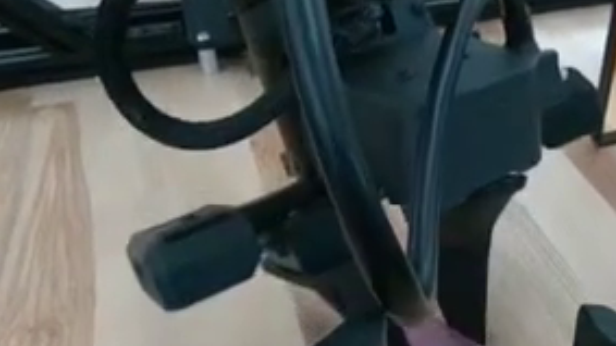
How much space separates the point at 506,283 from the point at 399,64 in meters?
0.15

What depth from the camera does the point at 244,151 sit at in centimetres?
43.6

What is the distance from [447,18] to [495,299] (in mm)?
300

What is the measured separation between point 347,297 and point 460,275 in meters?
0.06

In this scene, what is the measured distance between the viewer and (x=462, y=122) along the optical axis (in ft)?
0.63

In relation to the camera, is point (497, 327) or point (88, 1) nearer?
point (497, 327)

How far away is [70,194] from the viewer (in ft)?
1.36

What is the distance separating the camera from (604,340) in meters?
0.09

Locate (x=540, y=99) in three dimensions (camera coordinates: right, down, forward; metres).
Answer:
(0.069, -0.022, 0.203)

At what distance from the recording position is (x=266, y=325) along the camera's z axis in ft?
1.04

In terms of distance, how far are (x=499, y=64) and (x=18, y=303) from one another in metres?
0.25

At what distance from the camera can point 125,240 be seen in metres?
0.38

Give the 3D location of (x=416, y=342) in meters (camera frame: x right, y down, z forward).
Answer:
(0.044, 0.068, 0.276)

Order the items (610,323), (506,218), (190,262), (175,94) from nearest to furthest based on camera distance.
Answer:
(610,323) → (190,262) → (506,218) → (175,94)

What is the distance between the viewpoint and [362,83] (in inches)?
8.33

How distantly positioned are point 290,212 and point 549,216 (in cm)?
18.3

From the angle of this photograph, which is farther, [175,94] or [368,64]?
[175,94]

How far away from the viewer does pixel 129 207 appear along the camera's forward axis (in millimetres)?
399

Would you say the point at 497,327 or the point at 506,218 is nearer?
the point at 497,327

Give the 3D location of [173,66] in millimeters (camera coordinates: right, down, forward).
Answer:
(-95, -76, 535)

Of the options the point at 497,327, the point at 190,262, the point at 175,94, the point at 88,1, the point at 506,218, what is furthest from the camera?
the point at 88,1

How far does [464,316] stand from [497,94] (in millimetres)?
122

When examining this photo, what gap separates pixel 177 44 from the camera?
0.53 m
